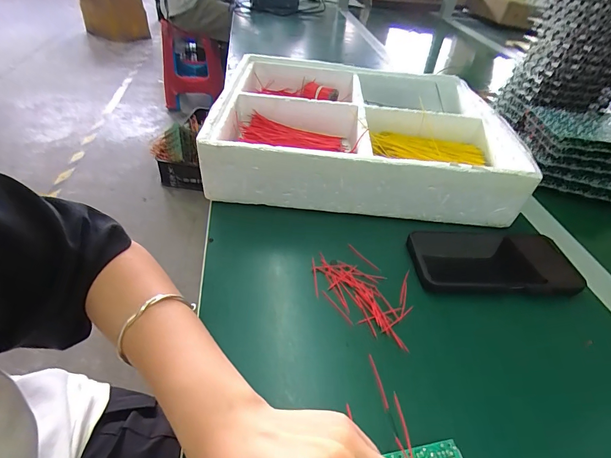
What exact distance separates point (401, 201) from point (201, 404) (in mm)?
297

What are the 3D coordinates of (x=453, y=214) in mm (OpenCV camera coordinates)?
(175, -17, 414)

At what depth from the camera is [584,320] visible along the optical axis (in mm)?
334

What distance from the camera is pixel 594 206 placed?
514mm

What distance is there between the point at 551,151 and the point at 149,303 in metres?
0.55

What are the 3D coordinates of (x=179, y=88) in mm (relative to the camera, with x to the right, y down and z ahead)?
(-926, -1032, 2570)

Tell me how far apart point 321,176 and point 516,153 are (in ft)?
0.78

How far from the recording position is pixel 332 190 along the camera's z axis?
0.40 m

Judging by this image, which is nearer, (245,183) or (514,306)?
(514,306)

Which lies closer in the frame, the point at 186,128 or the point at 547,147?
the point at 547,147

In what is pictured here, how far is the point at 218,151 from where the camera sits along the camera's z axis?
380 mm

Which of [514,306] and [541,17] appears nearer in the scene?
[514,306]

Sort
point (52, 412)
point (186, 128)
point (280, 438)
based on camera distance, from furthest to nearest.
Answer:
point (186, 128) > point (52, 412) > point (280, 438)

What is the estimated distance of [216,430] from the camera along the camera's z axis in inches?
7.65

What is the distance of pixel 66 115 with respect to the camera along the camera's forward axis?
229.0 cm

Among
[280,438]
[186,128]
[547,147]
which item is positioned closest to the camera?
[280,438]

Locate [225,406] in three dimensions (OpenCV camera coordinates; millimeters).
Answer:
(-47, 104, 204)

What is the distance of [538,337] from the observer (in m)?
0.33

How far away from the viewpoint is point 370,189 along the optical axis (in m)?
0.39

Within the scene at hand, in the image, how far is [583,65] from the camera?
55.8cm

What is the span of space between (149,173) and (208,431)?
1.88 metres

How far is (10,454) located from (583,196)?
686mm

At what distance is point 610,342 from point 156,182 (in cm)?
188.0
